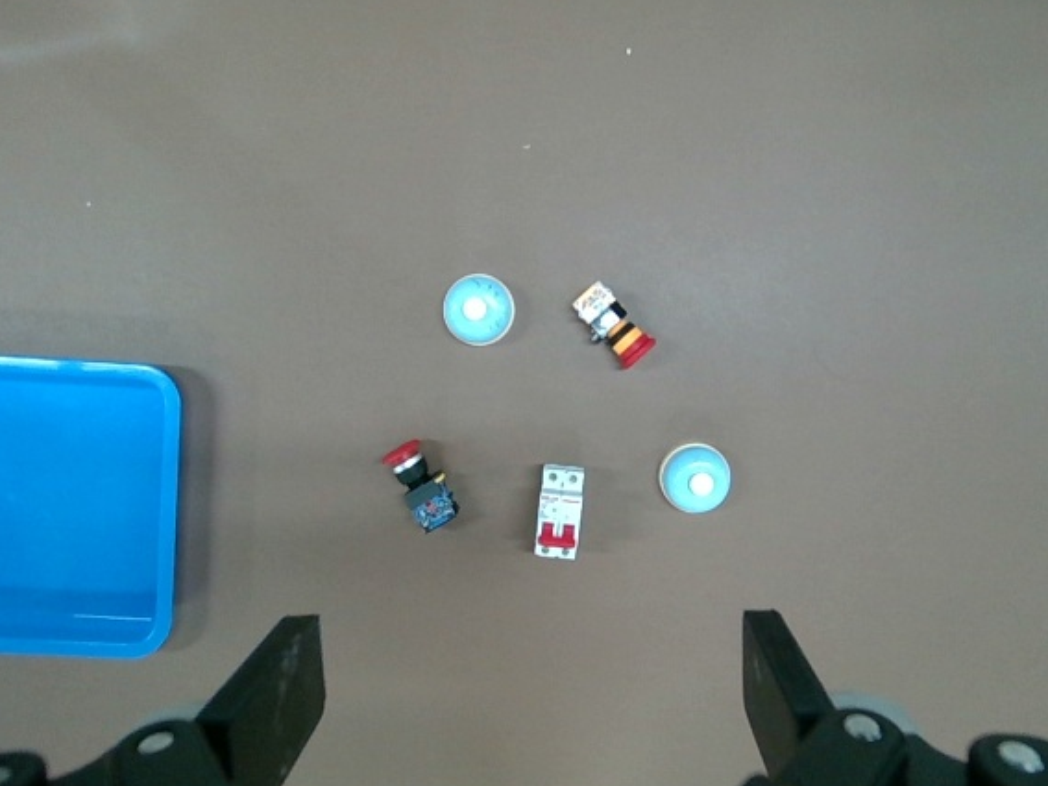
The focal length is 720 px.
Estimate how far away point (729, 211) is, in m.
0.66
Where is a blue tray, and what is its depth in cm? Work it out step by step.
Pixel: (80, 435)
Opposite edges: (72, 655), (83, 361)
Size in the image = √((83 − 72)² + (655 − 361)²) = 294 px
True size ≈ 26.2 cm
Distance = focal length × true size / size in the image = 720 × 26.2 / 294 = 64.2 cm
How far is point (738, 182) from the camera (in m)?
0.66
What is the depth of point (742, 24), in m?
0.65
